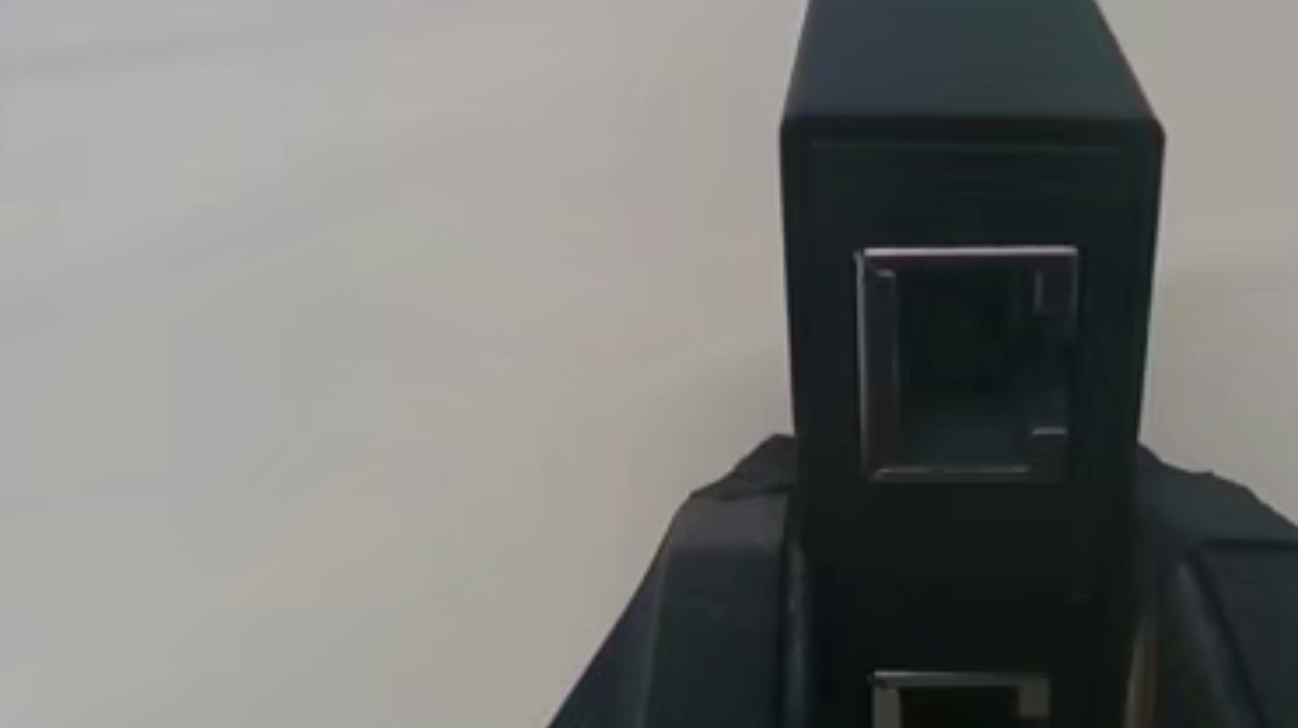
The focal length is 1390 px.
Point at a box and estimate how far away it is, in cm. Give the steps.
Position in the image: (970, 197)
Opposite edges: (795, 419), (1138, 419)
Apparent span = 1138 - 795 = 343 px
Real span ≈ 2.0 cm
Depth = focal length × real span / apparent span = 1390 × 2.0 / 343 = 8.1 cm
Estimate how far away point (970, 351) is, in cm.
7.7
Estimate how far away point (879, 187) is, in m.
0.07
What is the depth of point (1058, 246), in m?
0.08
